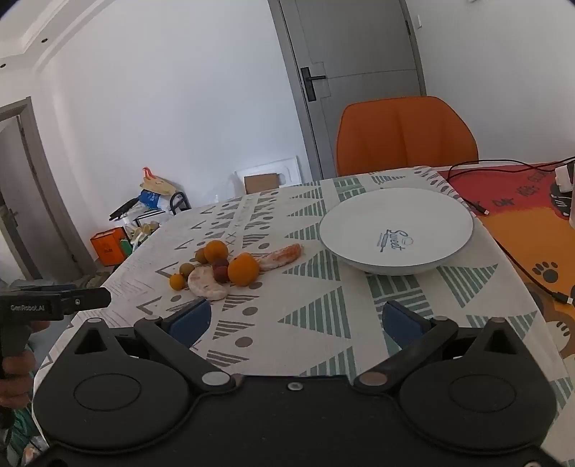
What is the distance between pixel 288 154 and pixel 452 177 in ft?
4.637

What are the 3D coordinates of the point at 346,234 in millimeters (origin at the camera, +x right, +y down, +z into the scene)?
(71, -4, 371)

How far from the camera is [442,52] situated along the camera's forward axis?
1032 millimetres

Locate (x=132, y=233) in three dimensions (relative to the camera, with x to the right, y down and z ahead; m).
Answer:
(-1.402, -0.034, 2.002)

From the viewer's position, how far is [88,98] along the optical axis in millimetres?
1596

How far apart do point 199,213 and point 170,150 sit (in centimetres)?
150.5

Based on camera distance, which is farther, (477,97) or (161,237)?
(477,97)

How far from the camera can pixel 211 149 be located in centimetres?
181.0

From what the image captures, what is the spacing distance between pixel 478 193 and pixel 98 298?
59.8 cm

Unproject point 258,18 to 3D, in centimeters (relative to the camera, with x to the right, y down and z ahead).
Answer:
(-24.4, -143.6, 131.1)

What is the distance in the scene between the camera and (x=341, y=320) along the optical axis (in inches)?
10.24

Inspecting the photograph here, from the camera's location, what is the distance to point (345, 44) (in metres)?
1.366

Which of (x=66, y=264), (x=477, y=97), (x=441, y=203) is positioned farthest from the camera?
(x=66, y=264)

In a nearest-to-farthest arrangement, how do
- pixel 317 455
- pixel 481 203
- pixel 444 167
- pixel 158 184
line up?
1. pixel 317 455
2. pixel 481 203
3. pixel 444 167
4. pixel 158 184

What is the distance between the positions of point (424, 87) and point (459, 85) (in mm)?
482

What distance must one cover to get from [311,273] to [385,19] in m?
1.802

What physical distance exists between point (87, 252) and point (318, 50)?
2.780 meters

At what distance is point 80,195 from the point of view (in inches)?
80.86

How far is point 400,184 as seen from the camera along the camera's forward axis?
1.669 feet

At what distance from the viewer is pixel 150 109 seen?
1670 millimetres

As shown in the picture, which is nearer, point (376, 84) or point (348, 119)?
point (348, 119)

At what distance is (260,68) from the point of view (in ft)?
4.923

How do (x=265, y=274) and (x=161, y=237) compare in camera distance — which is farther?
(x=161, y=237)
